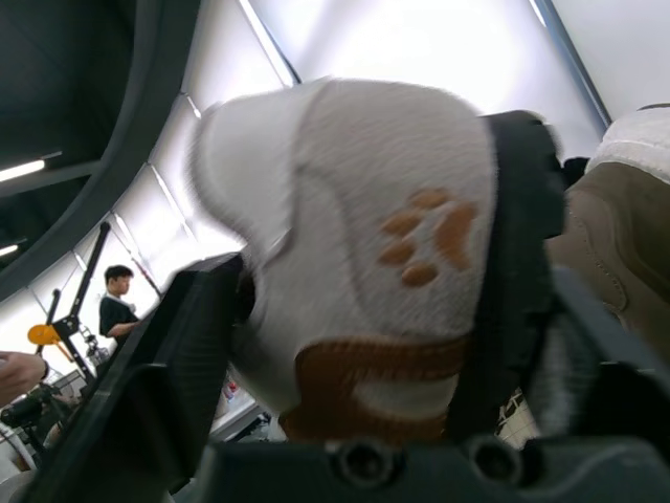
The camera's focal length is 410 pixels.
Distance between pixel x=629, y=363 and pixel x=239, y=330 please
Report lengths in centimetres. ~7.1 centimetres
Compute the depth of pixel x=629, y=363 in camera coordinates. Report lengths in centimetres. ~6.2 centimetres
Could you check if pixel x=439, y=440 is closer to the camera than 4 centimetres? No
Give the depth of pixel x=186, y=475 relative to the camera. Report lengths in centimetres. ~7.2 centimetres
Give me the depth of pixel x=207, y=209. Report lengths in centimetres. ~9.1 centimetres
